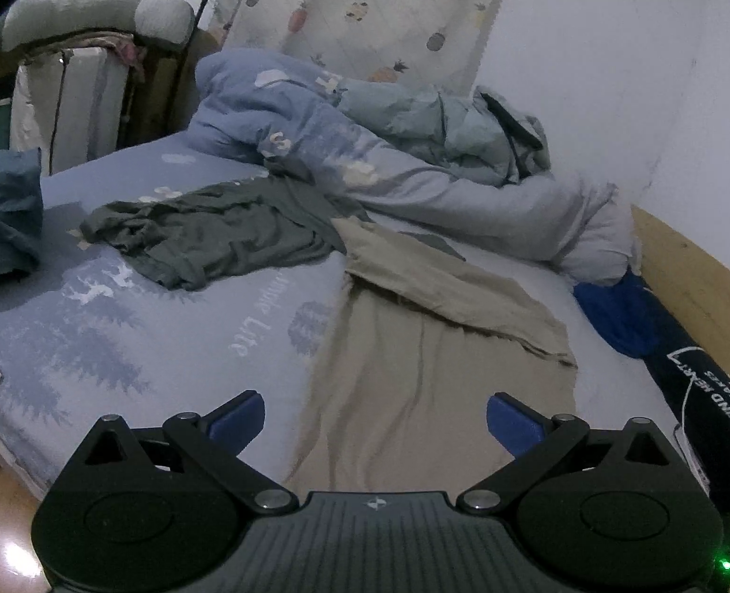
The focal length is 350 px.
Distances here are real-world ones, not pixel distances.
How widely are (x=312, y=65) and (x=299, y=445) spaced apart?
1036 mm

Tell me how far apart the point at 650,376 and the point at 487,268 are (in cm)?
54.2

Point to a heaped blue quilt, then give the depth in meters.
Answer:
(414, 179), 0.803 meters

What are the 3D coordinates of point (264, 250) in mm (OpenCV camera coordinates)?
(-148, -69, 502)

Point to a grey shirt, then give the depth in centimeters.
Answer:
(216, 236), 50.1 centimeters

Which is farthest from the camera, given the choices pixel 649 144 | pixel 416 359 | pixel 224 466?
pixel 649 144

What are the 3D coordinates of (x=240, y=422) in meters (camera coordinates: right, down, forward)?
(-0.043, 0.042, 0.110)

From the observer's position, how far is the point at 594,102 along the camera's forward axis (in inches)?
42.38

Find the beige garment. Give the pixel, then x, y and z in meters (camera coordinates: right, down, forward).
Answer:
(414, 367), at (0.056, 0.079, 0.388)

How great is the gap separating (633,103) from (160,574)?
5.862 ft

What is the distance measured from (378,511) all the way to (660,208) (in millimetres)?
1726

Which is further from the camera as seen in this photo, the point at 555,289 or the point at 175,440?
the point at 555,289

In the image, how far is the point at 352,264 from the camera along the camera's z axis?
0.499 metres

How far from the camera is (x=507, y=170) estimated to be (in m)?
0.842

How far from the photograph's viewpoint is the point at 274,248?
1.685 feet

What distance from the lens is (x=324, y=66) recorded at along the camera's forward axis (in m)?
1.151

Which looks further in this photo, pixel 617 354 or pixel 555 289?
pixel 555 289

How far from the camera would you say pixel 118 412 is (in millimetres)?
228

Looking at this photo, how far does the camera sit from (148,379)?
26.7 centimetres

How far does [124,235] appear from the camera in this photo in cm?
39.8
